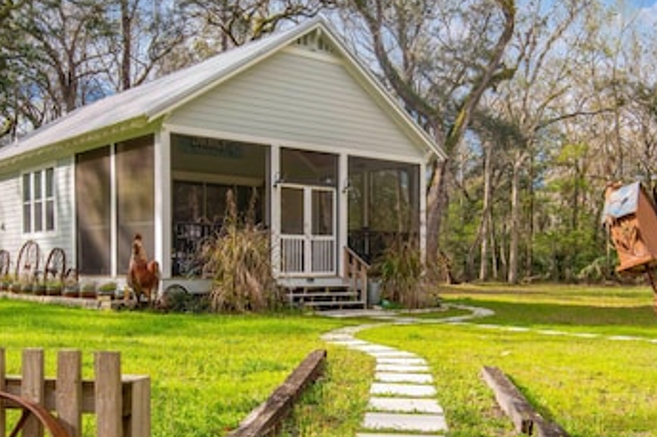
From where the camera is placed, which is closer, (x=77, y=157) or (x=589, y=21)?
(x=77, y=157)

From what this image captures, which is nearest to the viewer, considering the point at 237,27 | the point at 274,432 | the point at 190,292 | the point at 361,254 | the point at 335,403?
the point at 274,432

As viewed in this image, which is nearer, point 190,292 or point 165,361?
point 165,361

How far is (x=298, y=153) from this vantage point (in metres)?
14.9

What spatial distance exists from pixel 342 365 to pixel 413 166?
9809 millimetres

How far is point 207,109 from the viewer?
43.9ft

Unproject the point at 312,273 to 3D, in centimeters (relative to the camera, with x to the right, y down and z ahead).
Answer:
(-29, 108, 1413)

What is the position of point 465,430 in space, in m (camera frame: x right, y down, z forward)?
(0.81, 1.25, 4.17)

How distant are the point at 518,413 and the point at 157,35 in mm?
28580

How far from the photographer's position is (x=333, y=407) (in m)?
4.79

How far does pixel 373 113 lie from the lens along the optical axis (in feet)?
50.9

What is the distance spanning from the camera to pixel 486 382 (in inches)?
222

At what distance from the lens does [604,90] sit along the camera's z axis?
29.0 meters

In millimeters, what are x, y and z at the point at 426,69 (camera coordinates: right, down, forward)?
(3698, -5480, 27570)

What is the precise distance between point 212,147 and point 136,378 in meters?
13.1

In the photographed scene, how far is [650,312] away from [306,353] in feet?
29.0

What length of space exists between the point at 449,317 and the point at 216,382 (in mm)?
7156

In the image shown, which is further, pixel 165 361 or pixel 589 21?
pixel 589 21

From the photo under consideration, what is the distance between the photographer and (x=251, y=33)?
86.2ft

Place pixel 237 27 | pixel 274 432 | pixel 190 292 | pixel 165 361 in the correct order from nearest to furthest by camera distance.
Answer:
1. pixel 274 432
2. pixel 165 361
3. pixel 190 292
4. pixel 237 27

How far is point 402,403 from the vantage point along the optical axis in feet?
16.2

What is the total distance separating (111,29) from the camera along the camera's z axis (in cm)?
2989

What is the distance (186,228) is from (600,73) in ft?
68.9
